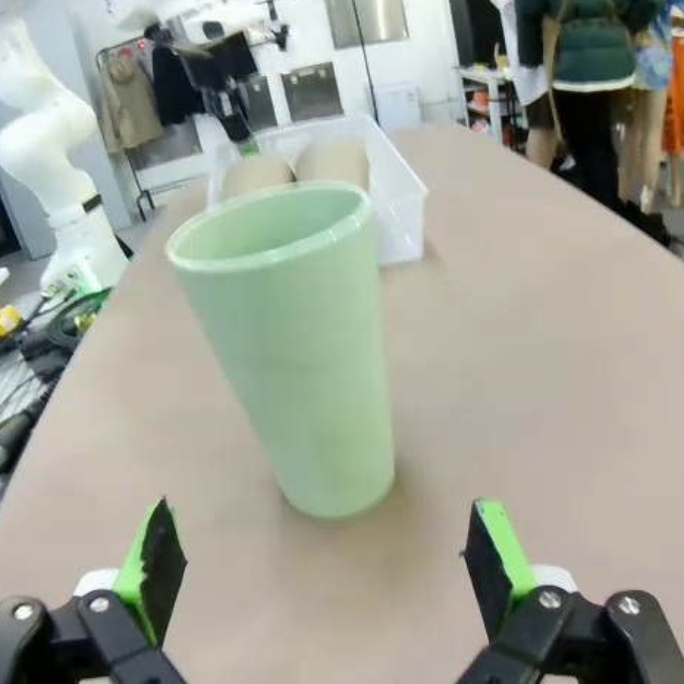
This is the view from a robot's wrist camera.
Let me know the length of the mint green cup seen at x=291, y=348. I need it in inches.
=> Lengthwise, the mint green cup seen at x=291, y=348 comes in at around 6.5 inches.
Find the true width of the mint green cup seen at x=291, y=348. I need it in inches.
=> A gripper closing on the mint green cup seen at x=291, y=348 needs an opening of about 2.8 inches.
what depth is the mint green cup seen at x=291, y=348 at
I need it in inches.
=> Seen from the camera, the mint green cup seen at x=291, y=348 lies at a depth of 8.0 inches.
